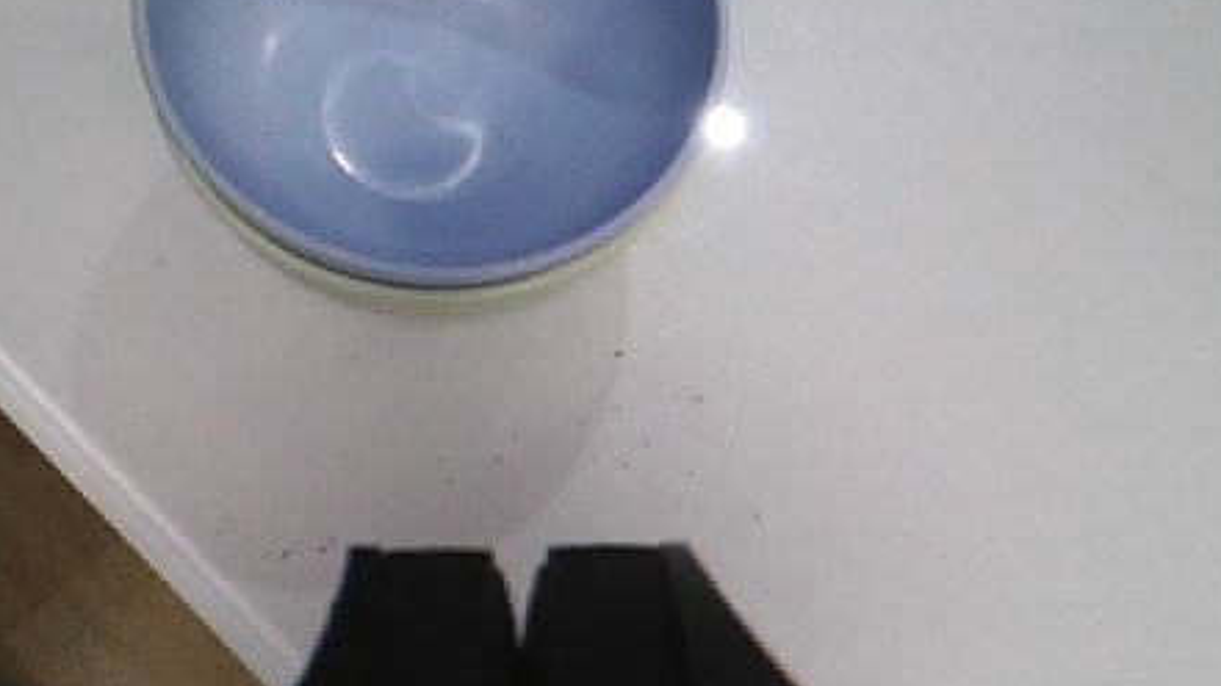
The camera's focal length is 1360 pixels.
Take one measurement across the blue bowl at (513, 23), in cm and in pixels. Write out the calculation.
Physical size ≈ 13.4 cm
Opposite edges: (137, 23), (721, 23)
Size in pixels = 721 - 137 = 584 px
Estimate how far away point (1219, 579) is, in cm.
34.1
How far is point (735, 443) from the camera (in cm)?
34.9
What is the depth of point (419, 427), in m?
0.346
